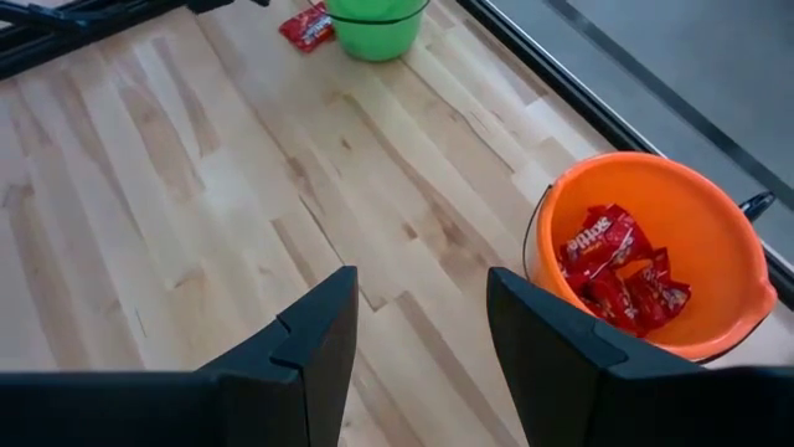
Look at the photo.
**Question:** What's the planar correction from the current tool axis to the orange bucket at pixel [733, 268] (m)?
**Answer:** 0.255 metres right; 0.090 metres down

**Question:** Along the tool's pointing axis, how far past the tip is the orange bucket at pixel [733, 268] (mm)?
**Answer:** around 186 millimetres

